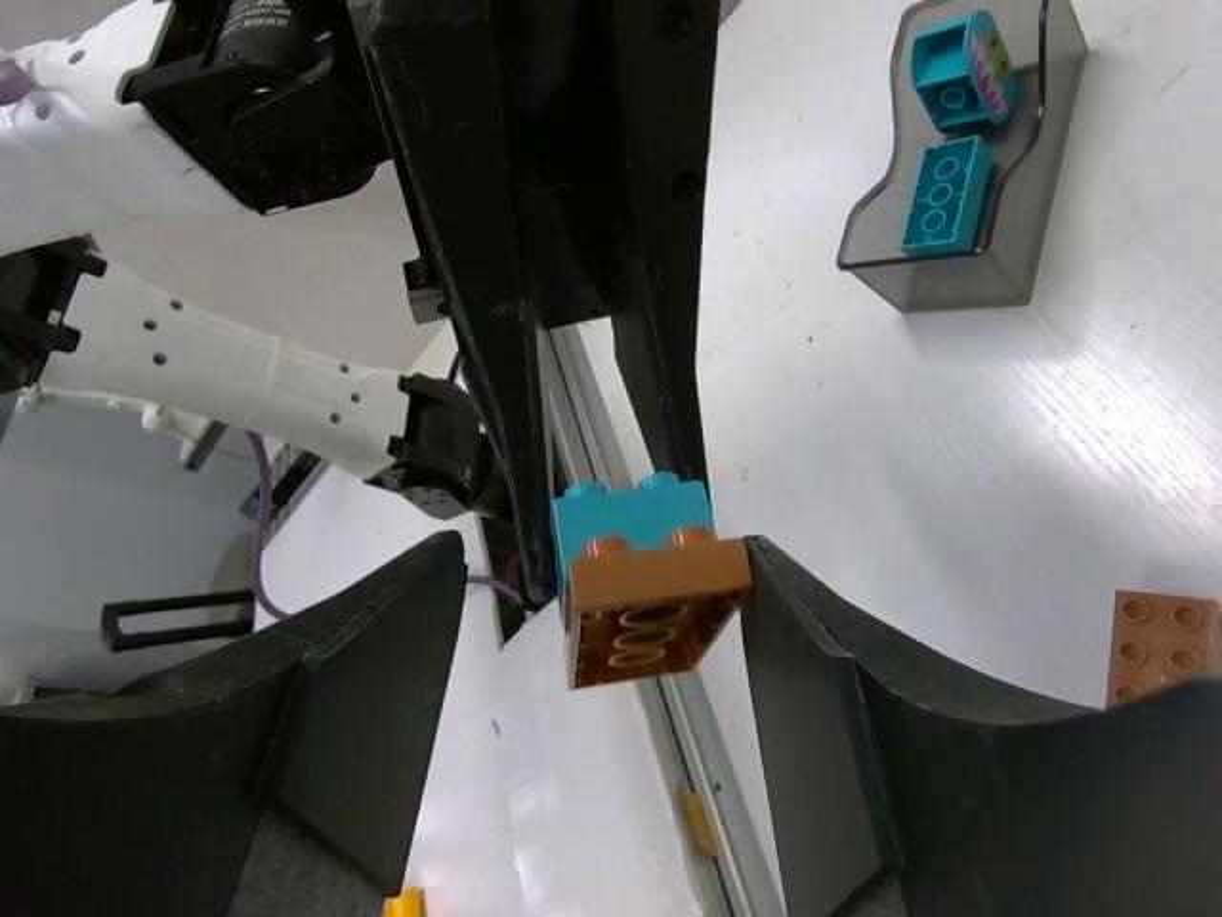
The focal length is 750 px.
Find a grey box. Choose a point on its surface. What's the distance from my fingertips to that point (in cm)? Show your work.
Where the fingertips would meet: at (598, 549), depth: about 14.9 cm
Grey box: at (936, 281), depth: about 37.5 cm
Forward = object depth - fingertip depth = 37.5 - 14.9 = 22.6 cm
Right of the fingertips: about 16.1 cm
Down from the fingertips: about -10.5 cm
Distance = sqrt(forward^2 + right^2 + down^2) = sqrt(22.6^2 + 16.1^2 + (-10.5)^2) = 29.7 cm
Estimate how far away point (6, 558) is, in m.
1.964
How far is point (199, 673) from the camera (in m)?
0.079
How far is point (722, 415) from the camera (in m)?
0.506
